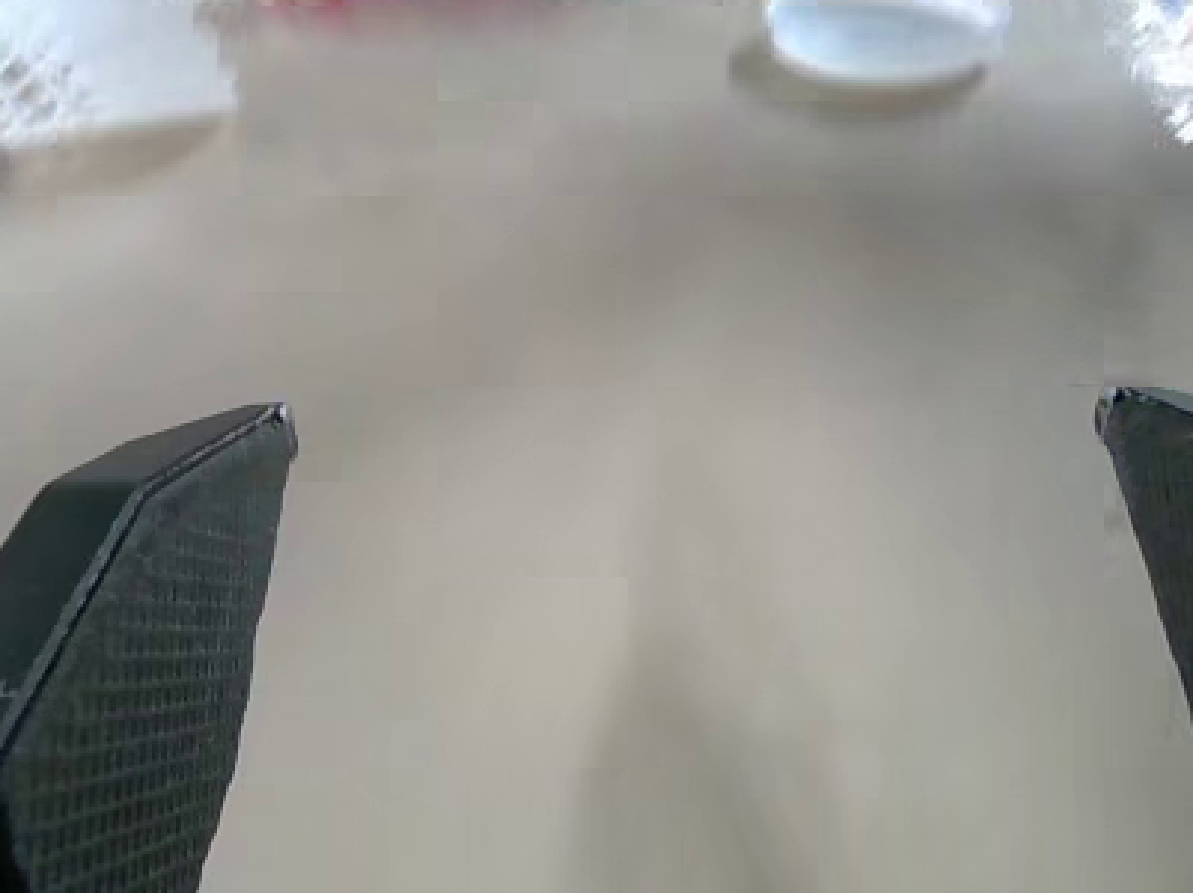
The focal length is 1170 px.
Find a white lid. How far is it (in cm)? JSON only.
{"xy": [882, 19], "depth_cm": 35.5}
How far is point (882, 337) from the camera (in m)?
0.222
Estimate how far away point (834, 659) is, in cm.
16.2
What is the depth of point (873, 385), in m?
0.210
